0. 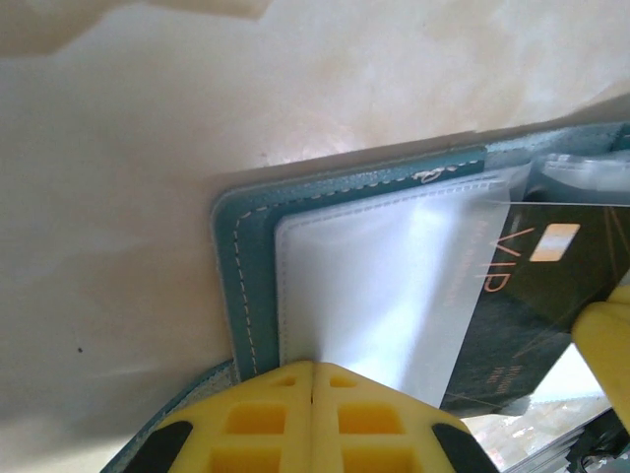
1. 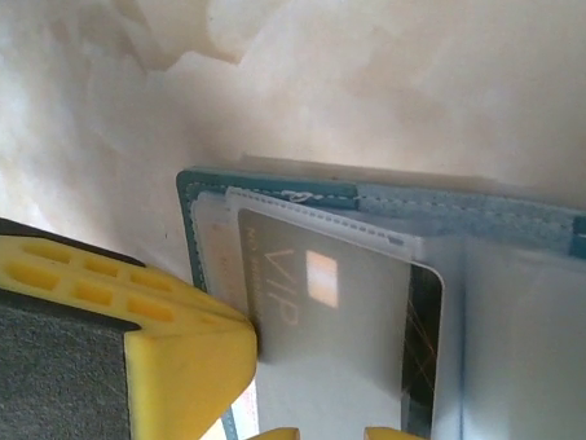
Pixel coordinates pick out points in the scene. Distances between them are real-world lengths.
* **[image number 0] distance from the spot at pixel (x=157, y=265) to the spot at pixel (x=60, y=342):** 2.2 cm.
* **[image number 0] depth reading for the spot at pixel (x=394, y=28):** 6.2 cm.
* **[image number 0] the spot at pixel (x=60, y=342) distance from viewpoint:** 6.7 cm.
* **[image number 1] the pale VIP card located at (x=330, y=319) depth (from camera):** 10.6 cm.
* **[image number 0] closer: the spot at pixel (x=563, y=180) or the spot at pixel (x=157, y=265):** The spot at pixel (x=157, y=265).
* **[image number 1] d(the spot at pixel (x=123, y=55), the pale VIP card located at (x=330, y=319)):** 9.2 cm.
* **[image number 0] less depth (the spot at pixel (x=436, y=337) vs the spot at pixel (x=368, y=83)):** The spot at pixel (x=368, y=83).
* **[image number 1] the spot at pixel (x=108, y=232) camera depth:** 18.2 cm.
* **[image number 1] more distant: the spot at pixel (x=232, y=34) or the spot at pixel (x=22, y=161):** The spot at pixel (x=22, y=161).
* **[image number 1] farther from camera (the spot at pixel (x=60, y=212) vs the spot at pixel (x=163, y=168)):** The spot at pixel (x=60, y=212).
